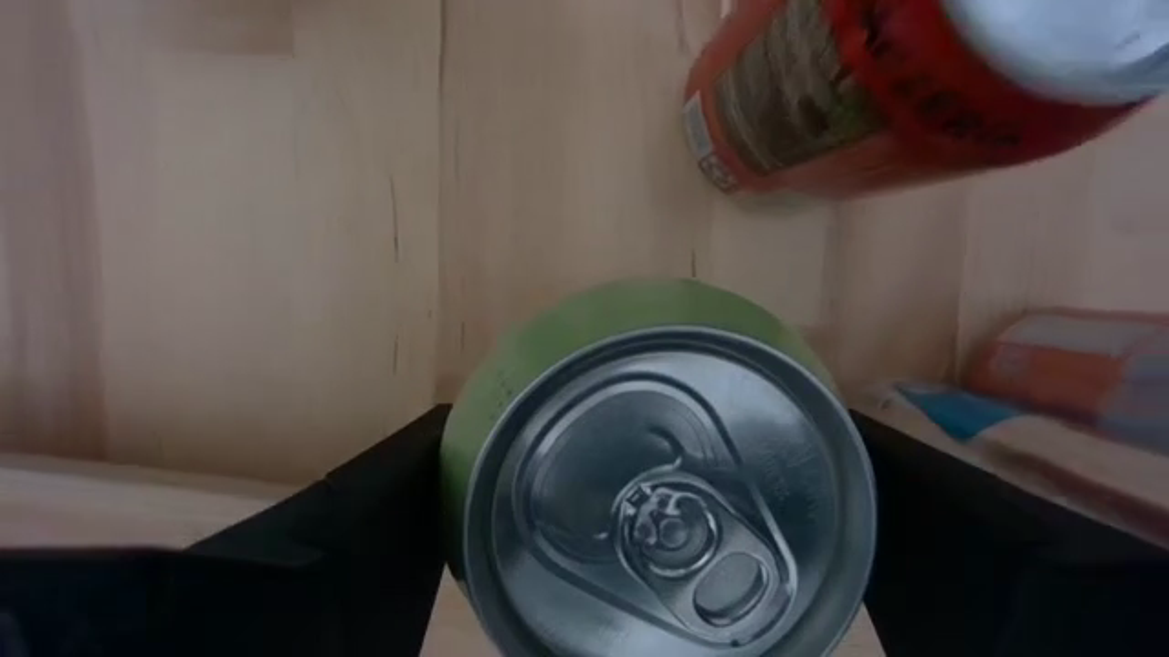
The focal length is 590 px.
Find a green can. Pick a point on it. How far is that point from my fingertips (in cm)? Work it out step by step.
Where the fingertips would meet: pixel (644, 437), depth ~ 11.0 cm
Green can: pixel (660, 502), depth ~ 8.2 cm
Forward = object depth - fingertip depth = 8.2 - 11.0 = -2.8 cm
Right of the fingertips ~ 0.0 cm
Down from the fingertips ~ 0.4 cm
Distance = sqrt(forward**2 + right**2 + down**2) = sqrt((-2.8)**2 + 0.0**2 + 0.4**2) = 2.8 cm
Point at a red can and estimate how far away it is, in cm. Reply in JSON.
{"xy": [859, 97], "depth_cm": 9.9}
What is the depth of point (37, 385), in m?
0.193
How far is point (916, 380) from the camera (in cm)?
21.1
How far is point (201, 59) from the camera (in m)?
0.187
